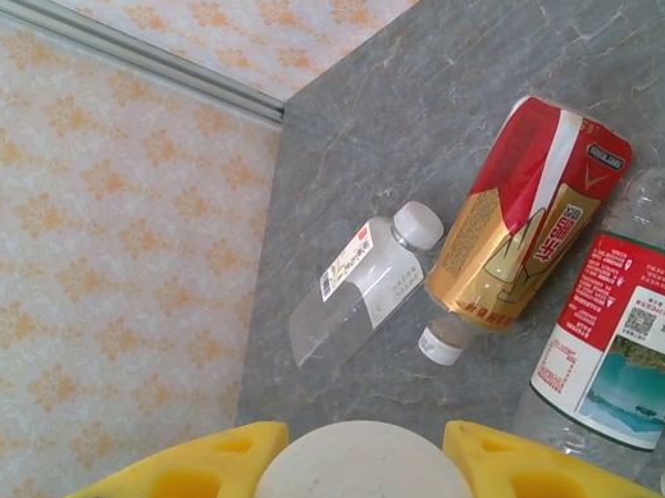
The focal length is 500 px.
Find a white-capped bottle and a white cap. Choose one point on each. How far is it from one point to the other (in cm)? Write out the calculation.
White-capped bottle: at (377, 273), depth ≈ 43.2 cm
White cap: at (419, 225), depth ≈ 39.9 cm
Gap across the image ≈ 5.1 cm
Depth gap = 43.2 − 39.9 = 3.3 cm
Distance = √(gap across the image² + depth gap²) = √(5.1² + 3.3²) = 6.1 cm
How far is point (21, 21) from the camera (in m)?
0.642
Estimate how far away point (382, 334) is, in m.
0.468
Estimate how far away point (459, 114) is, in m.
0.445
